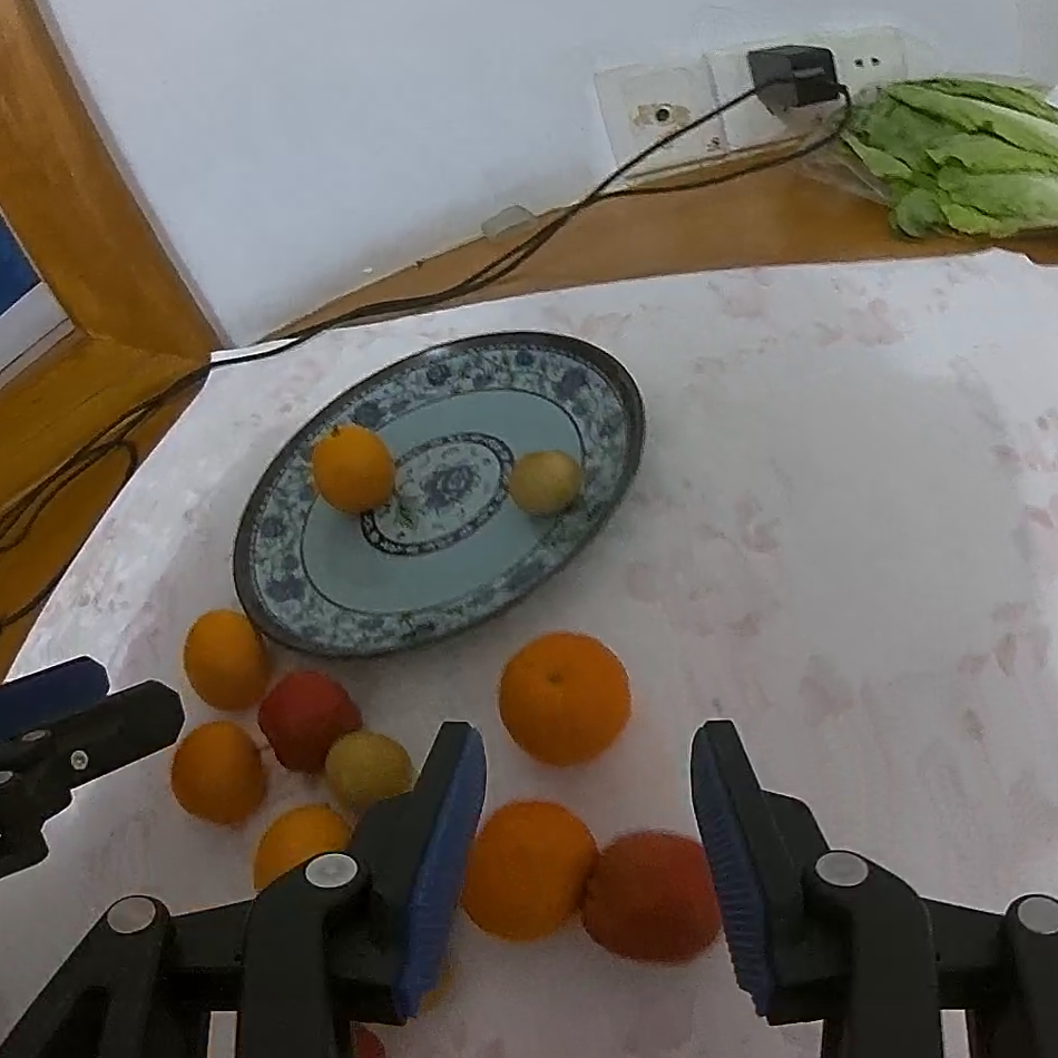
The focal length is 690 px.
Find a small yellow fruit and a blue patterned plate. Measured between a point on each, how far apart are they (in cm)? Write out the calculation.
Small yellow fruit: pixel (544, 482), depth ≈ 23.0 cm
Blue patterned plate: pixel (408, 572), depth ≈ 24.4 cm
Difference across the image ≈ 5.9 cm
Depth difference = 24.4 − 23.0 = 1.4 cm
Total distance = √(difference across the image² + depth difference²) = √(5.9² + 1.4²) = 6.1 cm
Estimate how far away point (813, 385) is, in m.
0.259
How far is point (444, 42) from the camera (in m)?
0.356
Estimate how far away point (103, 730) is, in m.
0.139
